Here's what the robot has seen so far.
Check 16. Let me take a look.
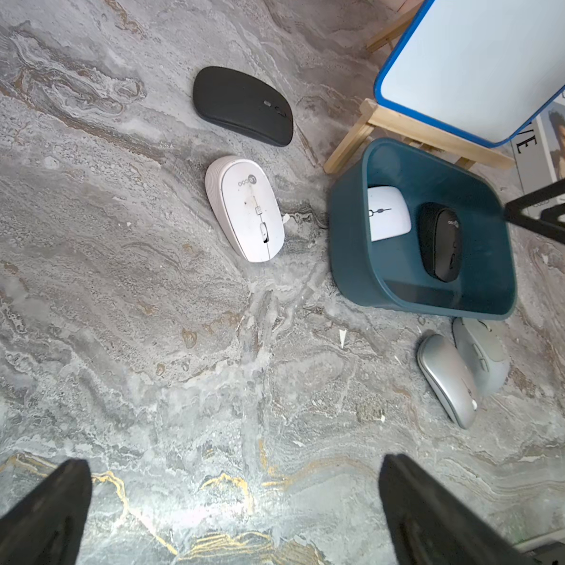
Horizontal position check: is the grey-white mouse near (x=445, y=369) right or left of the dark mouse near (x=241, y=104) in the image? Right.
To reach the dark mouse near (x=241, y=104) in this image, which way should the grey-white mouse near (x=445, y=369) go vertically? Up.
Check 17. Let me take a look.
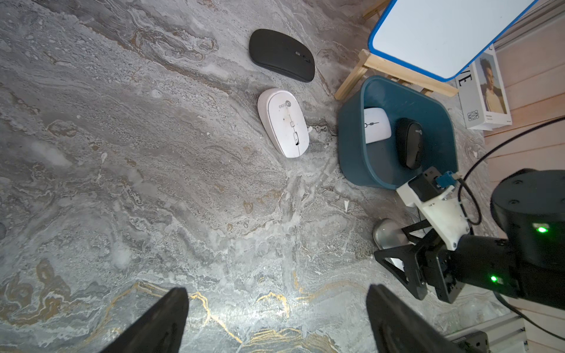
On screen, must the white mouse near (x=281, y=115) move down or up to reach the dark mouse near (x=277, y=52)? Up.
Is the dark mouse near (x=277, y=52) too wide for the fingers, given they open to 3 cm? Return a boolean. True
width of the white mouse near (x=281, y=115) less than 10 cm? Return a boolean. True
